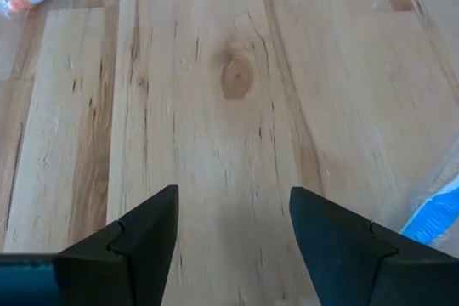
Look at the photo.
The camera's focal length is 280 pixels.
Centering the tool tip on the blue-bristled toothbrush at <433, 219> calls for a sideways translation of 7.7 centimeters to the right.
